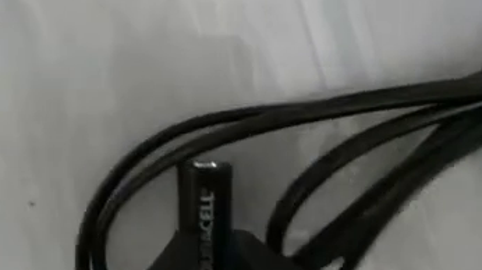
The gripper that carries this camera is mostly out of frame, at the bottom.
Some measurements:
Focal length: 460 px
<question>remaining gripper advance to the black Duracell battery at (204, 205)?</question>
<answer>1.1 cm</answer>
